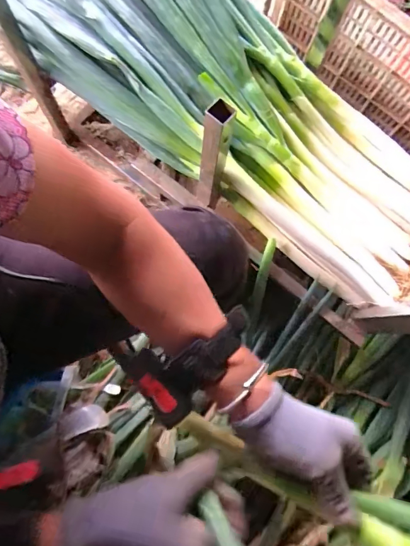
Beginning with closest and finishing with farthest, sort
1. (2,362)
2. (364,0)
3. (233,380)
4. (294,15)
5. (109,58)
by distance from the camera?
(233,380) → (2,362) → (109,58) → (364,0) → (294,15)

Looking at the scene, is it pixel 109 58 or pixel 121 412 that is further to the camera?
pixel 121 412

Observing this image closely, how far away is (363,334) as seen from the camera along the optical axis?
0.61 m

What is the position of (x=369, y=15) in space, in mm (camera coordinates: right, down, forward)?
(285, -447, 624)

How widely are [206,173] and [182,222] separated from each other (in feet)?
1.63

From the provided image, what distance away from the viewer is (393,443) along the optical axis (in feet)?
2.27

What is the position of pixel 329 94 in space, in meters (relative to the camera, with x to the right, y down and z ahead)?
(0.203, -0.291, 0.596)

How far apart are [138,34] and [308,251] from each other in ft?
1.34

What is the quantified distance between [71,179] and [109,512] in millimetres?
253

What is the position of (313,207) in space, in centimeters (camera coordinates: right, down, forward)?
(17.1, -10.5, 59.2)

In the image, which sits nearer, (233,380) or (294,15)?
(233,380)

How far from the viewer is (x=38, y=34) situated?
0.53 meters

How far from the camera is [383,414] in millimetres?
677

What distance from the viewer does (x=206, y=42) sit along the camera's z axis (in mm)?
539

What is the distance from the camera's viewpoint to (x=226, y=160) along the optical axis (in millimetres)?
551

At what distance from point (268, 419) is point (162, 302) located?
4.92 inches

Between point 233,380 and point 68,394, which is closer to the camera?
point 233,380

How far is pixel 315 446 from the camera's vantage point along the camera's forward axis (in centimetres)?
31.3

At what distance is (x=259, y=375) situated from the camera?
1.072 ft

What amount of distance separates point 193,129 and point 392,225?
35.1cm

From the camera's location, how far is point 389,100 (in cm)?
73.5

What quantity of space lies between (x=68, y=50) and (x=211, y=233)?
1.219 feet

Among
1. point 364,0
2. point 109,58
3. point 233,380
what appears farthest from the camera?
point 364,0
